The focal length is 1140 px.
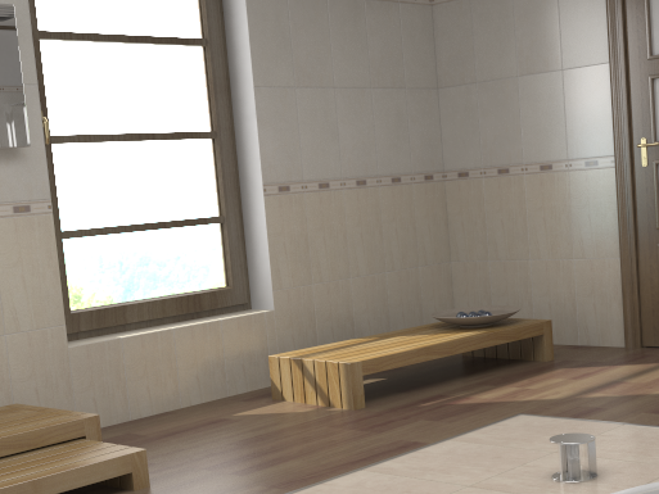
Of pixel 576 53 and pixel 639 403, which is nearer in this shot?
pixel 639 403

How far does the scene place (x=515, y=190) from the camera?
674 cm

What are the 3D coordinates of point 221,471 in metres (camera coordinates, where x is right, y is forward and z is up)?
(-0.40, 4.22, -0.84)

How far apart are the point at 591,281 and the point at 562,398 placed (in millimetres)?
1543

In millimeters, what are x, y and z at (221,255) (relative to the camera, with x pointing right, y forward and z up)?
(-571, 6078, -50)

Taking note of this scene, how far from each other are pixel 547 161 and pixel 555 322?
0.94m

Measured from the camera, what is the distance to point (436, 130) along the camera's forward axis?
7.07 metres

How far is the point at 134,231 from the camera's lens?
567 cm

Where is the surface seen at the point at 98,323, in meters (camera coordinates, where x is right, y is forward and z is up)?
(-1.11, 5.49, -0.37)

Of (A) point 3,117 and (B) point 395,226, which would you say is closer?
(A) point 3,117

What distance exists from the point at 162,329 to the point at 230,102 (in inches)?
52.3

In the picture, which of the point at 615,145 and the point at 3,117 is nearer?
the point at 3,117

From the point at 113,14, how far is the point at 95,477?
2589 millimetres

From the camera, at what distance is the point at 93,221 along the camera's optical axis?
553cm

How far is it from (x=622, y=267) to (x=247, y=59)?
233cm

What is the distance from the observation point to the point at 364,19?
6.63 m

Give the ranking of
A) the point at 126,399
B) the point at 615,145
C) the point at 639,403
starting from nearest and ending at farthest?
the point at 639,403
the point at 126,399
the point at 615,145

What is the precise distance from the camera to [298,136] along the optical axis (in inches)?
246

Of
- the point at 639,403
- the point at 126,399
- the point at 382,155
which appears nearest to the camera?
the point at 639,403

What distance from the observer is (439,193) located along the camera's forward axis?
279 inches

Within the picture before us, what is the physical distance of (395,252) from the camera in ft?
22.2

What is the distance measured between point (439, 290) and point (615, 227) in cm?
125

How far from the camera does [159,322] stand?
18.9ft
